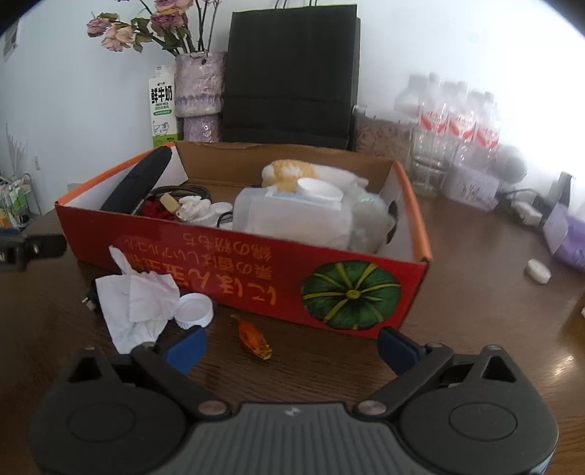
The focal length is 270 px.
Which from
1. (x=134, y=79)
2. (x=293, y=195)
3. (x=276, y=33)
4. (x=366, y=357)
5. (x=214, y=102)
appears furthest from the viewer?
(x=134, y=79)

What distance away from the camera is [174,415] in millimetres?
50

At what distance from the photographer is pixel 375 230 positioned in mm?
228

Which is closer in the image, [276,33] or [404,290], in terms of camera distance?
[404,290]

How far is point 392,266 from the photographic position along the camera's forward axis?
140 mm

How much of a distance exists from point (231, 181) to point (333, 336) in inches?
11.55

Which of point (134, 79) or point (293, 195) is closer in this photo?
point (293, 195)

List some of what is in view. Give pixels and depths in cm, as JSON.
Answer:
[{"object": "red cardboard box", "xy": [256, 270], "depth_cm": 16.5}, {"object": "crumpled white tissue", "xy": [135, 303], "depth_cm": 15.3}, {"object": "orange wrapped candy", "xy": [253, 337], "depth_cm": 16.5}, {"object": "translucent plastic container", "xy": [293, 216], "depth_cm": 18.9}, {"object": "white bottle cap", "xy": [194, 311], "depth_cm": 18.2}]

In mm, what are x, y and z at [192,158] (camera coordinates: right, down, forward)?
(-157, -163, 379)

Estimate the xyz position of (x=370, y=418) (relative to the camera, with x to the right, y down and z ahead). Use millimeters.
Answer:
(17, 35, 53)

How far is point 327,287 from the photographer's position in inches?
6.28

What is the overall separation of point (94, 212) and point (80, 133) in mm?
1020

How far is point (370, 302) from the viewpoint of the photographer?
159 millimetres

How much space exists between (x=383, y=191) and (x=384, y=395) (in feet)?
1.02

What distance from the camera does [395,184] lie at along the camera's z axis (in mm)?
270

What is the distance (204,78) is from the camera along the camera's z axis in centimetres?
44.5

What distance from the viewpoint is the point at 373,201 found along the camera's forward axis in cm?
21.8

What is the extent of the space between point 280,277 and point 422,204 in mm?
328
